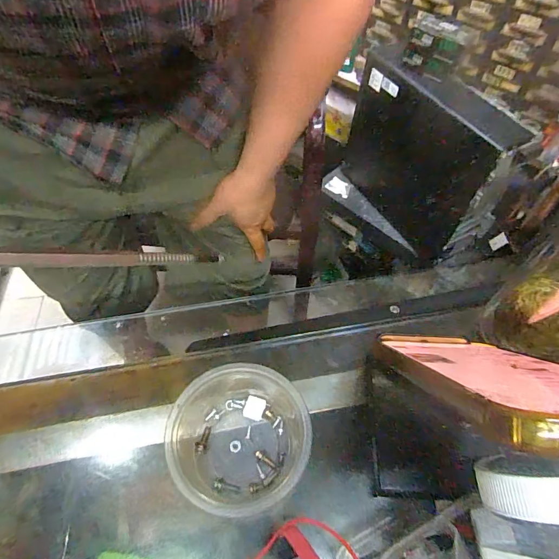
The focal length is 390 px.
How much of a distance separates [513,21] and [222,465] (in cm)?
85.4

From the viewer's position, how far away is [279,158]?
48.0 centimetres

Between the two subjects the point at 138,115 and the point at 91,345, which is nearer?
the point at 138,115

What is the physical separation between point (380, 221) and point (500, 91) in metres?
0.33

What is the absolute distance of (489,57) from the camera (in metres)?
0.74

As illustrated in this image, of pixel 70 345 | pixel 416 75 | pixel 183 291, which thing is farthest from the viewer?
pixel 70 345

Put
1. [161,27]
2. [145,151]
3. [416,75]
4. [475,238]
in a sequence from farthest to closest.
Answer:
[475,238] > [416,75] > [145,151] > [161,27]

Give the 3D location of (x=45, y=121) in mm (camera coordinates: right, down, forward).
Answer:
(-258, -174, 430)

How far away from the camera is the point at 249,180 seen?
1.637ft

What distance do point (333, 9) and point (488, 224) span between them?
1.628 feet

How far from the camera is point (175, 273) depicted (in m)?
0.81

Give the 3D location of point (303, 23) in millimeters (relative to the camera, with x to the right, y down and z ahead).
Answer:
(23, -247, 377)

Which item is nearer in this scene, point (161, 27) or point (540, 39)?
point (161, 27)

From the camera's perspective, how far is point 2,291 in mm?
1237

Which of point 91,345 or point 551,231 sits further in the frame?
point 91,345

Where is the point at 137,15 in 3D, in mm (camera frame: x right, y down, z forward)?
(-84, -155, 230)

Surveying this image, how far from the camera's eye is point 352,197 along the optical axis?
886 mm

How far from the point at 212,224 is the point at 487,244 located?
490 mm

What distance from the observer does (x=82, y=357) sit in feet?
2.83

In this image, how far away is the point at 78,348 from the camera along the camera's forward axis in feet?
2.95

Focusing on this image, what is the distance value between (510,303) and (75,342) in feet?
2.94

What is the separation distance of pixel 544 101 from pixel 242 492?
0.83 m

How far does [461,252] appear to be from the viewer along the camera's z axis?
2.550 ft
